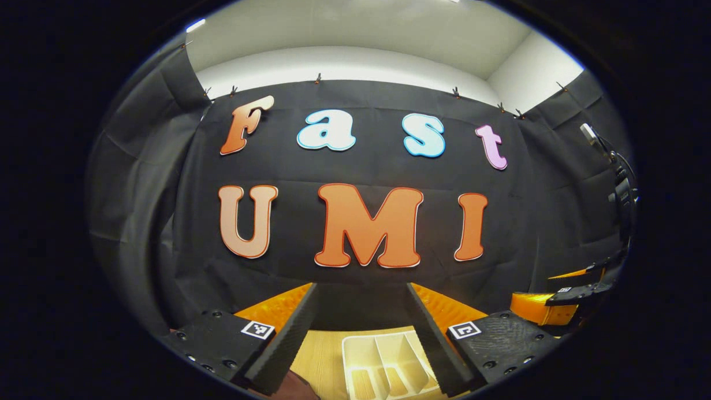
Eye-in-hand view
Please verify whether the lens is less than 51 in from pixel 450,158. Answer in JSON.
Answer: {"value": true}
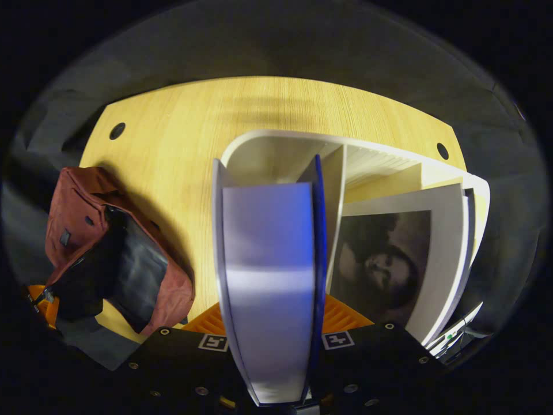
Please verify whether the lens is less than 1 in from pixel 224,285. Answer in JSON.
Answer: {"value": false}
